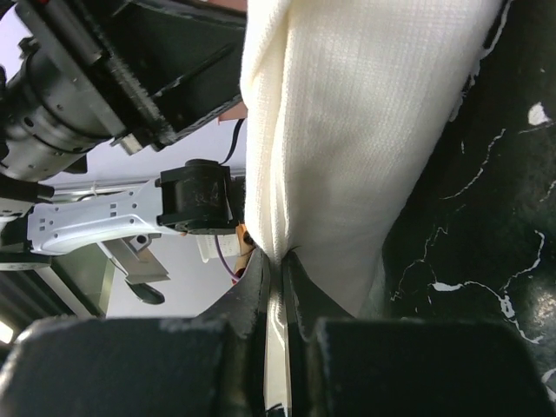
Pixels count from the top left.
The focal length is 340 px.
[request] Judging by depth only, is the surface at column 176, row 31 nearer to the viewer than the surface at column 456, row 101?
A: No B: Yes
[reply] A
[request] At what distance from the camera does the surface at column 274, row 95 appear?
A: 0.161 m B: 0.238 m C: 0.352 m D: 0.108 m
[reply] D
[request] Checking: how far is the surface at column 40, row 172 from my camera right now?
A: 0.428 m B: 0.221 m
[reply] B
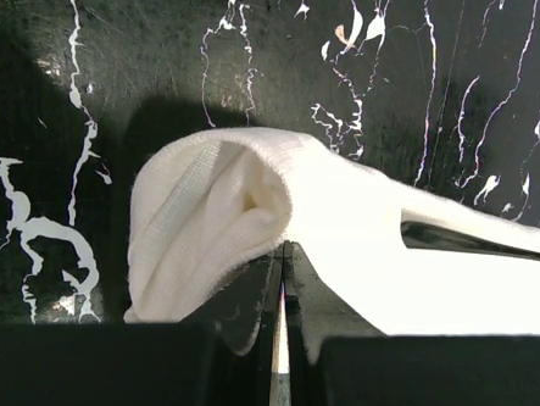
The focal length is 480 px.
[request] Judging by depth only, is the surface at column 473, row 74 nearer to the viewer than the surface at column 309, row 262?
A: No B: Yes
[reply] A
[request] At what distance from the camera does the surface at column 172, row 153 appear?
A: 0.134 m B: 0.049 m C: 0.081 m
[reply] A
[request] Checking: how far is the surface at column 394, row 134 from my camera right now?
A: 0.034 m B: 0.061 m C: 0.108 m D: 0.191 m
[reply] D
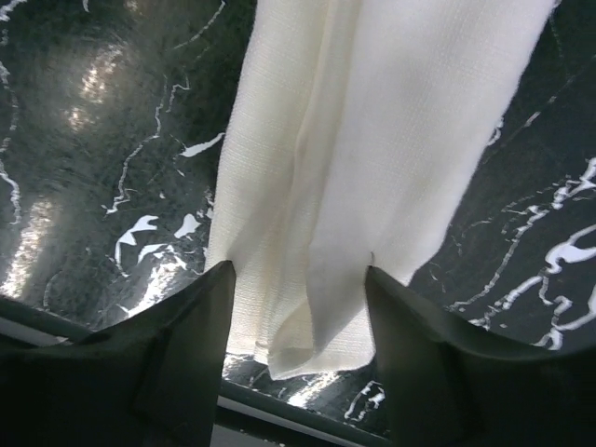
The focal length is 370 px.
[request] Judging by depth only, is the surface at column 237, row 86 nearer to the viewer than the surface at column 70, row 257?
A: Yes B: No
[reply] A
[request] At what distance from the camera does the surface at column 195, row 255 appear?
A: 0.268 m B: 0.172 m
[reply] B
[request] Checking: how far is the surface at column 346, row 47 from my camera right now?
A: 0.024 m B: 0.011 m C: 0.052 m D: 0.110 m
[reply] D
